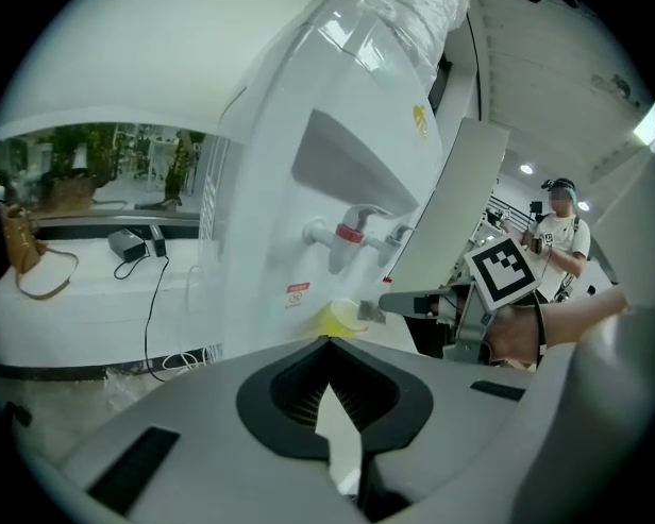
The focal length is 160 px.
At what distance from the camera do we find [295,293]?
0.672 ft

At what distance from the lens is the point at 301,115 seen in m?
0.07

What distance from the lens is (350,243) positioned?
138 mm

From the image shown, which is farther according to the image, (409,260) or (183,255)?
(409,260)

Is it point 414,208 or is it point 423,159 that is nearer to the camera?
point 423,159

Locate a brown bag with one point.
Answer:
(23, 242)

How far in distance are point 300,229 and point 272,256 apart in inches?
1.49

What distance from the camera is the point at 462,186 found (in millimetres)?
977

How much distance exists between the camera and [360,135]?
98 millimetres

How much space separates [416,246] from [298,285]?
133.2 cm

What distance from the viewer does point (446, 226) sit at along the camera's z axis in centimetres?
109.5

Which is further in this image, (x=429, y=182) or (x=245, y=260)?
(x=429, y=182)

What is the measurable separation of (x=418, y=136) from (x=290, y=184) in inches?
5.94

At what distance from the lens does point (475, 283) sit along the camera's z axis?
4.79 inches

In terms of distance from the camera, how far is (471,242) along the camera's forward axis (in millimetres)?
1390

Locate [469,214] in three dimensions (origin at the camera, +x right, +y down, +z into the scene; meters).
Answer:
(1.086, -0.369, 0.968)

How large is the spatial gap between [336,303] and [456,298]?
0.19 m

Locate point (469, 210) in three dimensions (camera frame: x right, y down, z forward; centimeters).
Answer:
(108.7, -39.4, 96.5)
